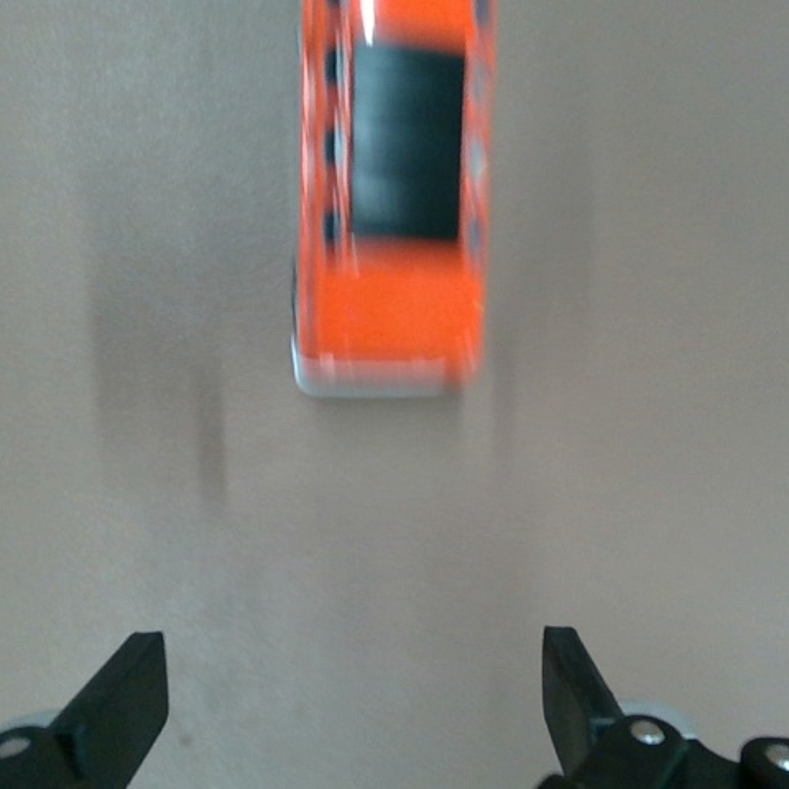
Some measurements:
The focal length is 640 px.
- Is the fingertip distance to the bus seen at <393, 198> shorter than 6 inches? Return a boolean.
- true
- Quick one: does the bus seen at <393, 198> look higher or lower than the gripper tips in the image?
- higher
